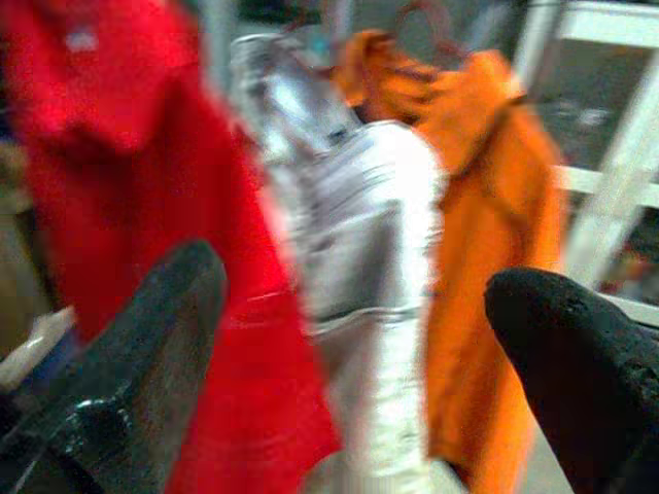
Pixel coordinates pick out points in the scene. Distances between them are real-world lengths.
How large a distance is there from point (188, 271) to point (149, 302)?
0.012m

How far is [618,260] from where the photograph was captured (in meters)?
1.099

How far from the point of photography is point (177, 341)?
2.78 inches

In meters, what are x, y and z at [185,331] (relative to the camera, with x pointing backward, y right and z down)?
(-0.075, -0.026, 0.017)

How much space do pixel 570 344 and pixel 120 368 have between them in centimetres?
7.5

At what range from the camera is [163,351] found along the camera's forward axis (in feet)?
0.215

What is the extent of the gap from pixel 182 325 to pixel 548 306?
69mm

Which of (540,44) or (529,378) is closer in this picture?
(529,378)

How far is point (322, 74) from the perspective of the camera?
385 millimetres

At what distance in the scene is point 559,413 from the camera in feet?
0.259

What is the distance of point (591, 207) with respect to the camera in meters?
1.046

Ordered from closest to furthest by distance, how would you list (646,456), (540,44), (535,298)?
(646,456) → (535,298) → (540,44)

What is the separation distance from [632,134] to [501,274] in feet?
3.630

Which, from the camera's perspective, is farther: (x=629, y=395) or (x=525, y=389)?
(x=525, y=389)

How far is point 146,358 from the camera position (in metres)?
0.062

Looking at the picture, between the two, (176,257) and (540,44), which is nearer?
(176,257)

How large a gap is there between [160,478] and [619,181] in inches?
47.15

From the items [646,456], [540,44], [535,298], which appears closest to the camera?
[646,456]

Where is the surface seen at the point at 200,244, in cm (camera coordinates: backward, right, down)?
(-9.4, -2.9, 0.1)

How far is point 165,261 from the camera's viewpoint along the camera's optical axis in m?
0.085

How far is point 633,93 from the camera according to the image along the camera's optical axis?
0.930 metres

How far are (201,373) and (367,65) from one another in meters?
0.372

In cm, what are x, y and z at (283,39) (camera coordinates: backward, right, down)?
(-40.5, -4.6, -19.9)
